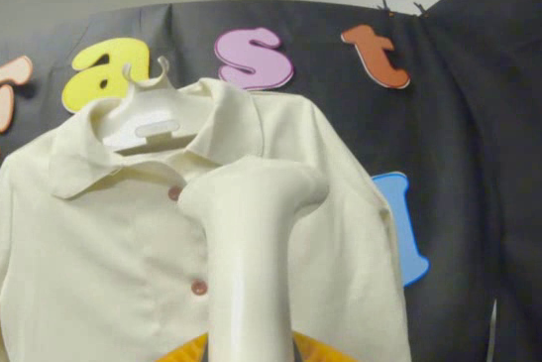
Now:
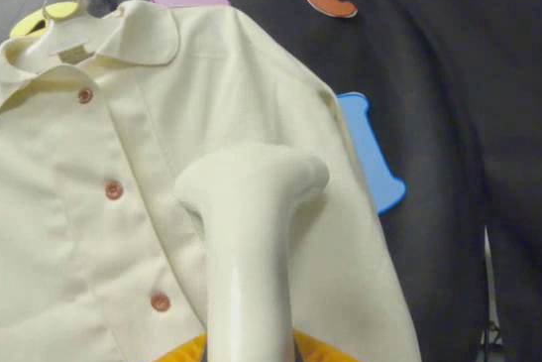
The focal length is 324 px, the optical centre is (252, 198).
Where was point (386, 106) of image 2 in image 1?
[424, 185]
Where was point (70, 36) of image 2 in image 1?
[154, 111]
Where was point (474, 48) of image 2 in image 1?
[513, 127]
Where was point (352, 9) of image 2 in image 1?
[405, 79]
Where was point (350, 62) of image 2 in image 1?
[396, 139]
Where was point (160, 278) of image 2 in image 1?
hidden
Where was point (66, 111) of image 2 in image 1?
[157, 205]
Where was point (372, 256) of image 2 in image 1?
[394, 351]
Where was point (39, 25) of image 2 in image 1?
[103, 58]
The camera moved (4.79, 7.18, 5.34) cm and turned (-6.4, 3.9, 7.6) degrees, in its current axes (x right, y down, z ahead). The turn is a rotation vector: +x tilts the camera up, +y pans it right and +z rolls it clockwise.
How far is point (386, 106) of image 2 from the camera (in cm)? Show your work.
Same point in image 1: (424, 185)
Lens distortion: too large to triangulate
Depth ≈ 73.4 cm
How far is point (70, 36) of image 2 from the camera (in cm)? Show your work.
Same point in image 1: (154, 111)
Lens distortion: too large to triangulate
Depth ≈ 26.8 cm
